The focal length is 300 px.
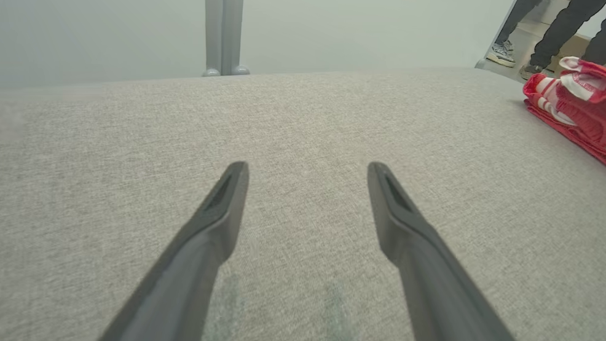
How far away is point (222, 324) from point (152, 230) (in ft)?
0.193

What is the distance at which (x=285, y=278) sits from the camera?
0.467 ft

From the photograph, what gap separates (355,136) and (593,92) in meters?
0.278

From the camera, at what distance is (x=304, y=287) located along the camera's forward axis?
141 millimetres

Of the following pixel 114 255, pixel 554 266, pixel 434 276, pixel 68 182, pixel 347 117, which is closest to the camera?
pixel 434 276

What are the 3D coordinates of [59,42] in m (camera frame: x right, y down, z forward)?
(-0.387, -0.203, 0.448)

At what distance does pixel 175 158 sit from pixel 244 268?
89 millimetres

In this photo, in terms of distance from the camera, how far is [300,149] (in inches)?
8.62

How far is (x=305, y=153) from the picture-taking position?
216 mm

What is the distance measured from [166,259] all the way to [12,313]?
0.096 metres

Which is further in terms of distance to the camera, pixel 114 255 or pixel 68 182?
pixel 68 182

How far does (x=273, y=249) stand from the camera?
152 millimetres

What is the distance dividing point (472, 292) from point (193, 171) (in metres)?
0.160

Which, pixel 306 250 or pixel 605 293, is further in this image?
pixel 605 293

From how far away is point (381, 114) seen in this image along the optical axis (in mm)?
289

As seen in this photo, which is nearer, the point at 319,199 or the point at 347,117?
the point at 319,199

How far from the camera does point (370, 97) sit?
32.1 cm

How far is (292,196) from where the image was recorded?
18.1 cm

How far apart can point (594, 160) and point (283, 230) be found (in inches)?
14.10

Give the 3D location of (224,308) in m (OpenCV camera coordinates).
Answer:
(-0.033, 0.058, 0.128)

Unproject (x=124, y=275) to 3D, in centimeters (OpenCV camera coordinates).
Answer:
(-7.7, 4.5, 12.9)

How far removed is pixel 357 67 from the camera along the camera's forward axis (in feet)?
2.678

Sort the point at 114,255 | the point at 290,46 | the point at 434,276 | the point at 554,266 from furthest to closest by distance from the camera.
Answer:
1. the point at 290,46
2. the point at 554,266
3. the point at 114,255
4. the point at 434,276
